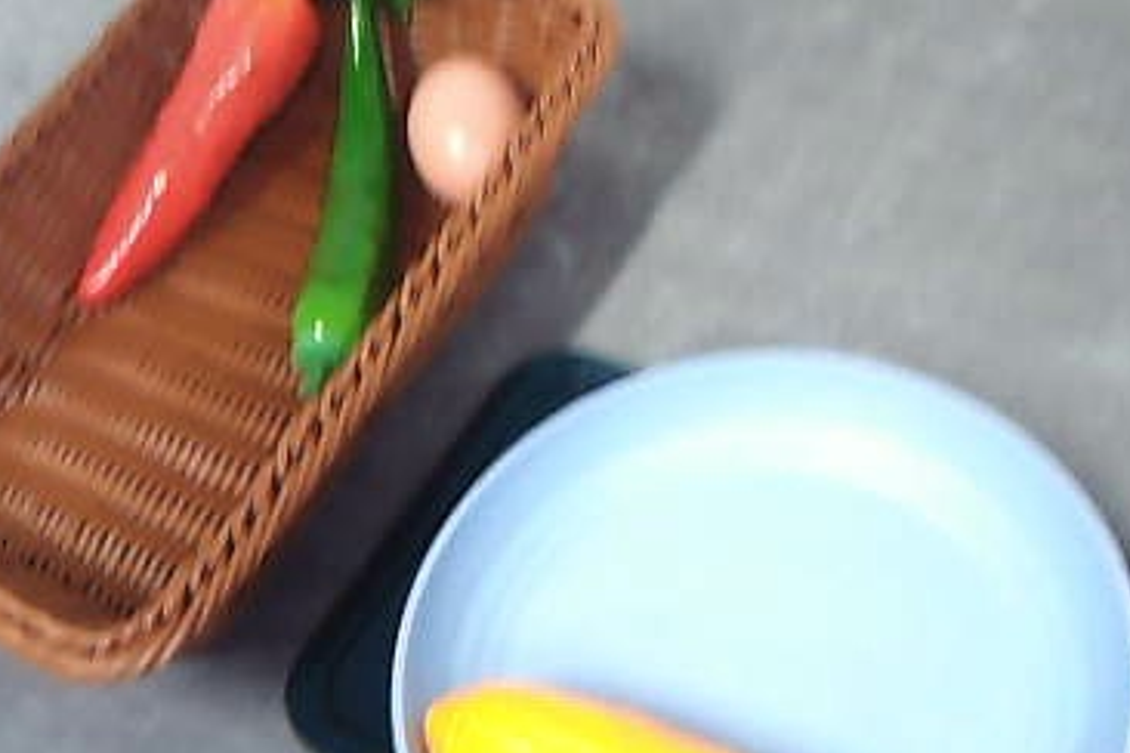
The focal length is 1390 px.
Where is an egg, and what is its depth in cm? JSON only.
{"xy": [467, 124], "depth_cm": 47.9}
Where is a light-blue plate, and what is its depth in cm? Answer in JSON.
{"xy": [853, 560], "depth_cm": 41.2}
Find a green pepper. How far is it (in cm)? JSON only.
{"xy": [344, 220], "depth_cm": 48.3}
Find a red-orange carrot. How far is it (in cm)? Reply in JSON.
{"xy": [208, 124], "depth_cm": 51.3}
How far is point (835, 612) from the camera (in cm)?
40.6
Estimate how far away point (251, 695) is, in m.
0.44
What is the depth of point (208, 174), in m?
0.52
